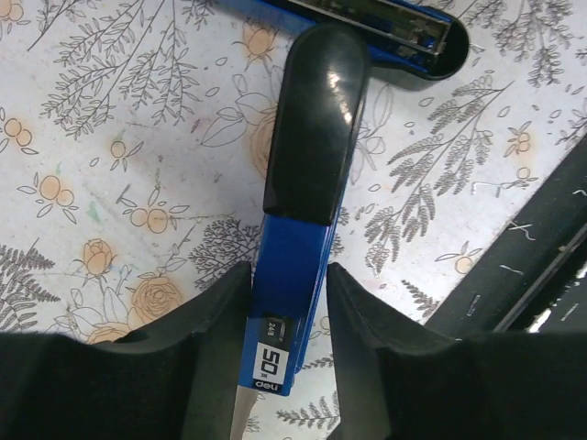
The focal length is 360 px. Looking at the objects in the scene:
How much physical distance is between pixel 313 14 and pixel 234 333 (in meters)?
0.133

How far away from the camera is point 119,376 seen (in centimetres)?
4.6

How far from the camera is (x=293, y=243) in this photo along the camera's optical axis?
5.07 inches

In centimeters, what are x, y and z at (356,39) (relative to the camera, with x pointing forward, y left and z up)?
(10.7, -1.8, 5.6)

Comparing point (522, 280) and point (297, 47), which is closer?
point (297, 47)

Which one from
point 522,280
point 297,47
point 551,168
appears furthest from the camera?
point 522,280

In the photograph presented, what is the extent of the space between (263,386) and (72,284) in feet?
0.390

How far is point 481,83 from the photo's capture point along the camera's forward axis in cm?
16.8

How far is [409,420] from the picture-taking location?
0.190ft

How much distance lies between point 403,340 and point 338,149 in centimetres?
6.6

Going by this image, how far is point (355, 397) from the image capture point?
90mm

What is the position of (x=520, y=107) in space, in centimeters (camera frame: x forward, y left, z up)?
(16.8, -10.7, 5.6)

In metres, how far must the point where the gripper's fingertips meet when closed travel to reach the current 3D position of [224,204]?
0.054

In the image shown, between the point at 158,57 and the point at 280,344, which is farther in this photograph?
the point at 158,57

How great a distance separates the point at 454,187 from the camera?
173 millimetres

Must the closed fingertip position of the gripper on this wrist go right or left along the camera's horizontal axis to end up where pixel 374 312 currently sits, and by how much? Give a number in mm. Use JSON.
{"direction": "right", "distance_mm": 24}

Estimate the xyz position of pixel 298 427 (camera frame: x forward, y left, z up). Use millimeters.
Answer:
(187, -1, -107)

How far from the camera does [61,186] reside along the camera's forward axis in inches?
7.33

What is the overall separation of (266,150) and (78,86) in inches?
4.07

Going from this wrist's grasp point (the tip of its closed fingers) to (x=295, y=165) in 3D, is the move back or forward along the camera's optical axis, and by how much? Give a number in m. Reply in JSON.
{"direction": "back", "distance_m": 0.030}

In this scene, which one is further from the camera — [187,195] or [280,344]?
[187,195]

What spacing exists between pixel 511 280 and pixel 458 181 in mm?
65

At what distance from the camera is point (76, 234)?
18.8cm

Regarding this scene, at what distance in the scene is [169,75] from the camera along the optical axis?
17.8 cm

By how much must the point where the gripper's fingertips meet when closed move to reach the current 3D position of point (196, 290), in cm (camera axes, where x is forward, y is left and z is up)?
(3.6, 4.8, -1.5)

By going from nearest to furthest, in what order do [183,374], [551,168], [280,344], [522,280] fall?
[183,374], [280,344], [551,168], [522,280]

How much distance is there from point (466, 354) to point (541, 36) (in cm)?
18.8
